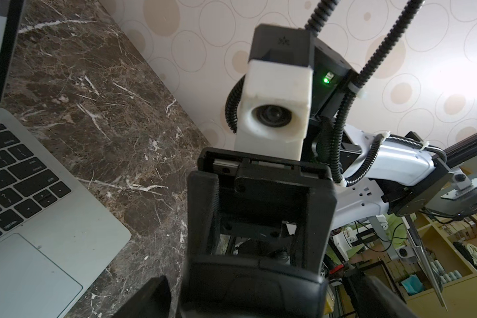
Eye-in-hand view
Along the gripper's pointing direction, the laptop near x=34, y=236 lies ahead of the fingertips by 11.1 centimeters.
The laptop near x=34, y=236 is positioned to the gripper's left.
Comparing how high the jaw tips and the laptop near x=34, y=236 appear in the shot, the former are lower.
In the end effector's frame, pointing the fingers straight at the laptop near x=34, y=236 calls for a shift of 23.8 centimeters left and 8.2 centimeters down.
